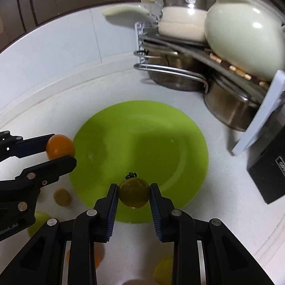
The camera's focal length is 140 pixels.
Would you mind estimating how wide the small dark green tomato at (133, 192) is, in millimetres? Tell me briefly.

28mm wide.

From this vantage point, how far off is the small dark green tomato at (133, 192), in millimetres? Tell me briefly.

It's roughly 107mm from the lens.

